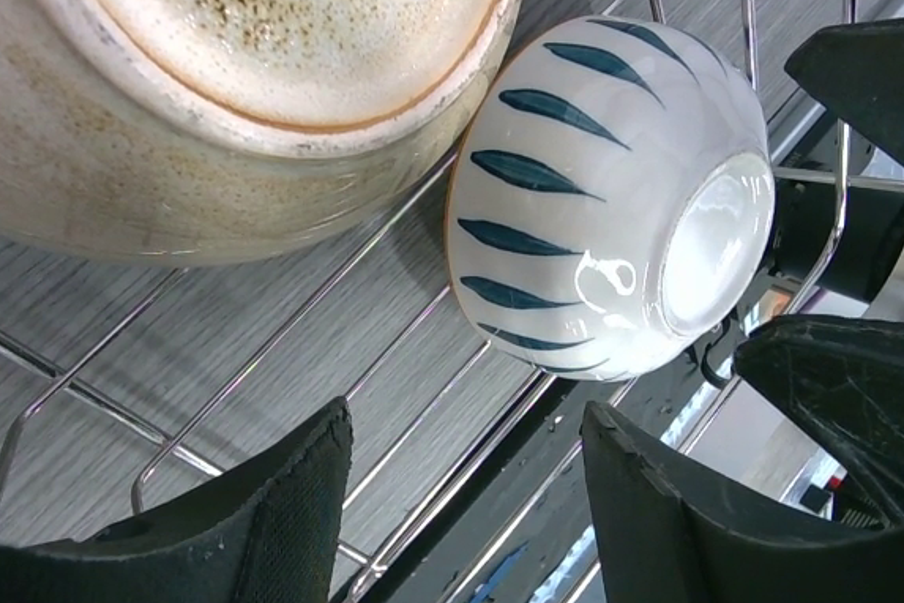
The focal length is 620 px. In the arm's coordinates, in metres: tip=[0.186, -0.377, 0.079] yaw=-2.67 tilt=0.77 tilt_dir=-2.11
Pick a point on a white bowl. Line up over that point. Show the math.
White bowl: at (608, 215)
Spot straight below the gripper: (339, 311)
Error right in the picture ~ 0.038 m
Error up in the picture ~ 0.041 m
Picture right, in the arm's axes = (cos(yaw), sin(yaw)) = (cos(-2.67), sin(-2.67)) = (-0.891, -0.454)
Picture up, in the arm's axes = (-sin(yaw), cos(yaw)) = (0.454, -0.891)
Move = error right * picture right + error up * picture up = 0.038 * (-0.891, -0.454) + 0.041 * (0.454, -0.891) = (-0.015, -0.054) m
Goal = tip + move = (0.186, -0.377) + (-0.015, -0.054) = (0.171, -0.431) m
Length of the move = sqrt((-0.015)**2 + (-0.054)**2) = 0.056 m
Lined up before moving (within 0.02 m)? 0.056 >= 0.02, so no
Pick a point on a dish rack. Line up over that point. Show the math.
Dish rack: at (65, 378)
Spot straight below the gripper: (339, 311)
Error right in the picture ~ -0.073 m
Error up in the picture ~ 0.006 m, ignoring height (the point only appears below the landing spot because of the viewpoint)
Picture right, in the arm's axes = (cos(yaw), sin(yaw)) = (cos(-2.67), sin(-2.67)) = (-0.891, -0.454)
Picture up, in the arm's axes = (-sin(yaw), cos(yaw)) = (0.454, -0.891)
Move = error right * picture right + error up * picture up = -0.073 * (-0.891, -0.454) + 0.006 * (0.454, -0.891) = (0.068, 0.028) m
Goal = tip + move = (0.186, -0.377) + (0.068, 0.028) = (0.254, -0.349) m
Length of the move = sqrt(0.068**2 + 0.028**2) = 0.074 m
Lined up before moving (within 0.02 m)? 0.074 >= 0.02, so no
